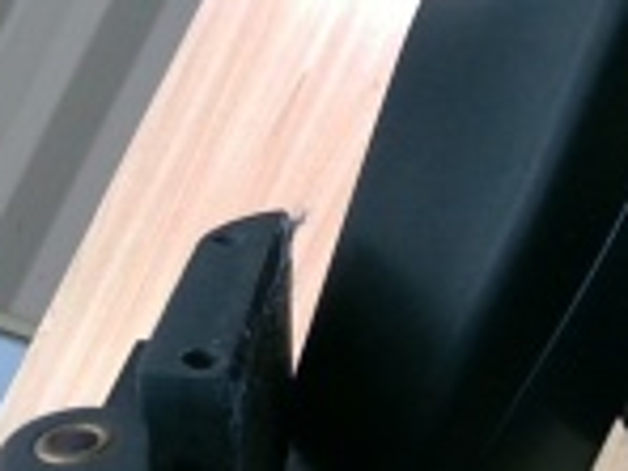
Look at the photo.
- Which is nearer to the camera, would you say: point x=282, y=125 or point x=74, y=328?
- Point x=282, y=125 is nearer.
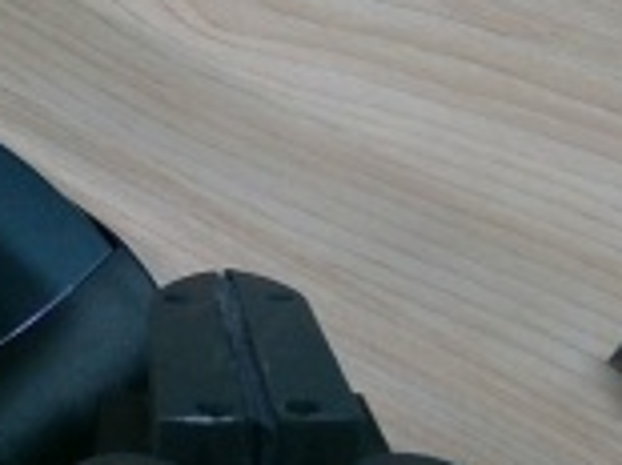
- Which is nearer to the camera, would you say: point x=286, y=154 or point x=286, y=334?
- Point x=286, y=334 is nearer.
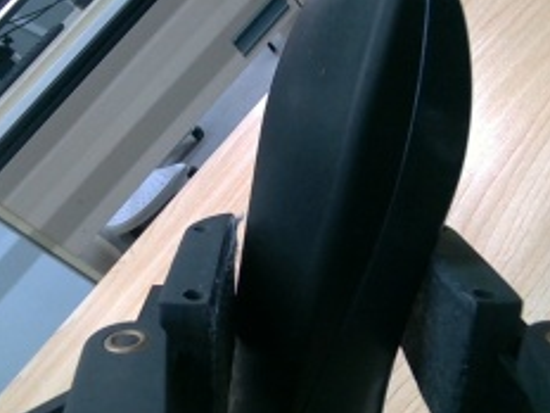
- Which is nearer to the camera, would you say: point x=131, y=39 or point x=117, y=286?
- Point x=117, y=286 is nearer.
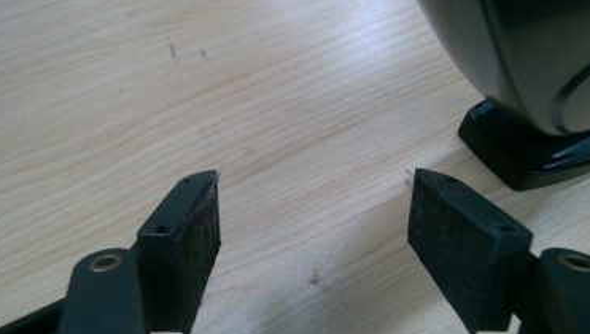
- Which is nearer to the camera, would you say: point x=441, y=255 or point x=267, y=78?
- Point x=441, y=255 is nearer.
